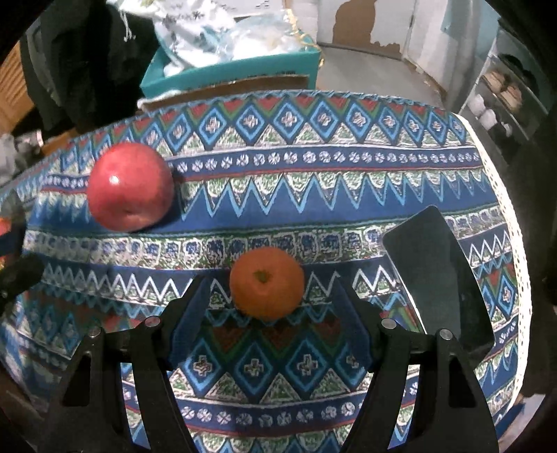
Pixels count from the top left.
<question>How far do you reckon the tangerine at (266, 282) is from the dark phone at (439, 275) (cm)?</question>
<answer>13.8</answer>
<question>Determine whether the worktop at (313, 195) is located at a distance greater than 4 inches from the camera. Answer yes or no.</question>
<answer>Yes.</answer>
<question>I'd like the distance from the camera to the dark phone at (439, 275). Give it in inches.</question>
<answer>5.0</answer>
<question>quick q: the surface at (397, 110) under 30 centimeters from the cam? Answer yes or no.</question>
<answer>Yes.</answer>
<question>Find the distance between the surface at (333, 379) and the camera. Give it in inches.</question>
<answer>4.5</answer>
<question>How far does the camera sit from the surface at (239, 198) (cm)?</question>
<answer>17.3</answer>
